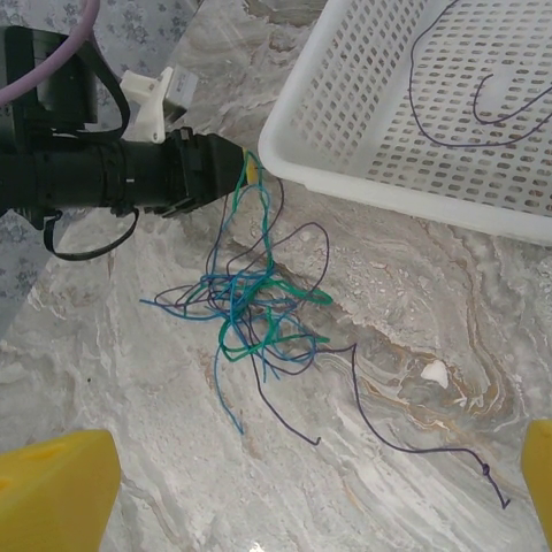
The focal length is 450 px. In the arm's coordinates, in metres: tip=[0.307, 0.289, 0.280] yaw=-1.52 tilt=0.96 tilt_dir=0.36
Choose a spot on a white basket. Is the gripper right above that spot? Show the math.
White basket: pixel (342, 137)
Going straight down, the gripper lands at: (474, 477)
Gap right in the picture ≈ -0.062 m
Gap up in the picture ≈ 0.283 m
Picture right, in the arm's axes = (cos(yaw), sin(yaw)) = (cos(-1.52), sin(-1.52)) = (0.051, -0.999)
Picture up, in the arm's axes = (-sin(yaw), cos(yaw)) = (0.999, 0.051)
Move = gap right * picture right + gap up * picture up = -0.062 * (0.051, -0.999) + 0.283 * (0.999, 0.051) = (0.280, 0.076) m
Goal = tip + move = (0.307, 0.289) + (0.280, 0.076) = (0.587, 0.365) m
Distance to move = sqrt(0.280^2 + 0.076^2) = 0.290 m
Lined up (within 0.02 m)? 0.290 >= 0.02, so no
